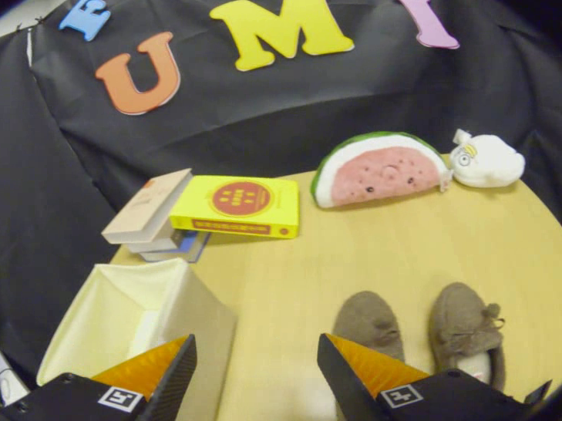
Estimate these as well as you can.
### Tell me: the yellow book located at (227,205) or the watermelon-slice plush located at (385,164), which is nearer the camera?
The watermelon-slice plush.

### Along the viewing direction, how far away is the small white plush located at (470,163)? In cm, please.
Roughly 38.7 cm.

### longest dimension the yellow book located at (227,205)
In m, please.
Roughly 0.267 m.

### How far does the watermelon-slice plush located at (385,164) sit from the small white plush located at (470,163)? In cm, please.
Roughly 22.5 cm.

